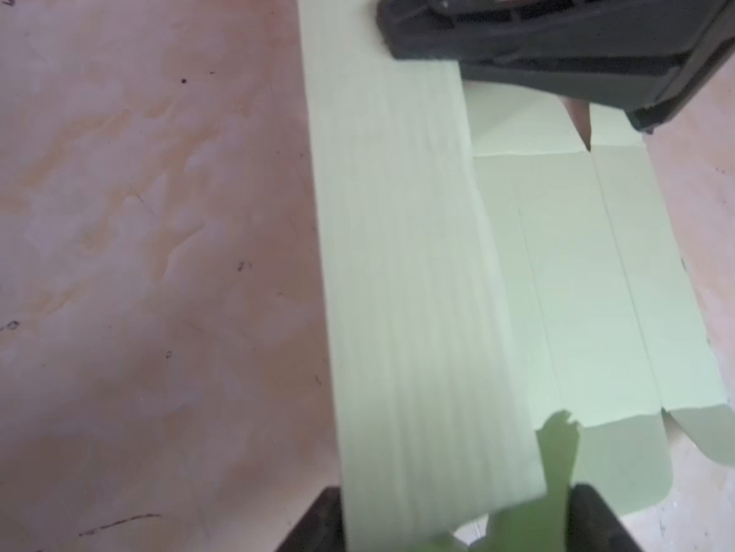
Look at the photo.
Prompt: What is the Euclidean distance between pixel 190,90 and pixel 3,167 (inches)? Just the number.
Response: 3.0

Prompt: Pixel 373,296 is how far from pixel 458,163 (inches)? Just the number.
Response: 1.4

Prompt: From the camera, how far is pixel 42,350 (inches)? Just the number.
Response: 7.3

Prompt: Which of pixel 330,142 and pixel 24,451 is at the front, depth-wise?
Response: pixel 330,142

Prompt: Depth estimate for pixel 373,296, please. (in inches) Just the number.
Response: 3.7

